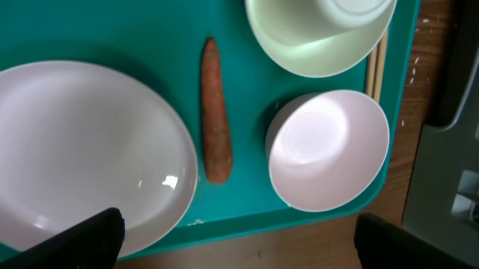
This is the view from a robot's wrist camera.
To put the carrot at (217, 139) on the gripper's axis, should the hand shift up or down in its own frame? down
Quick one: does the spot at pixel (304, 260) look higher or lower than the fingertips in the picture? lower
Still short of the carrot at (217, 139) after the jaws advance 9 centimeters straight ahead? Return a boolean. true
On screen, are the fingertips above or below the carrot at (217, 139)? below
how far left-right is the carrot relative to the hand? 1.9 centimeters left
